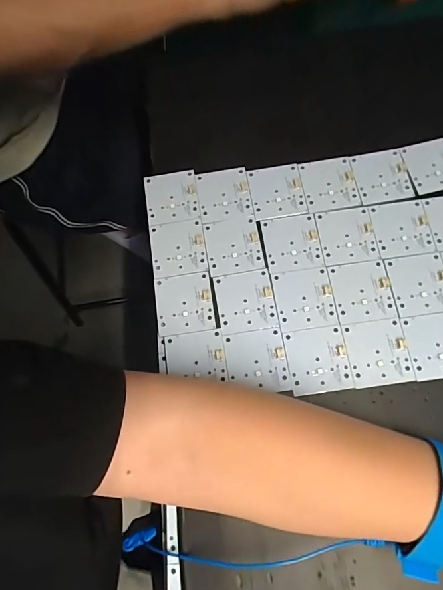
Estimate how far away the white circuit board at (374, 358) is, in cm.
27.5
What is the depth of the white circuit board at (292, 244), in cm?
30.4
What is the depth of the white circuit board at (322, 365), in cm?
27.5
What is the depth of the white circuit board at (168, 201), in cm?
31.9
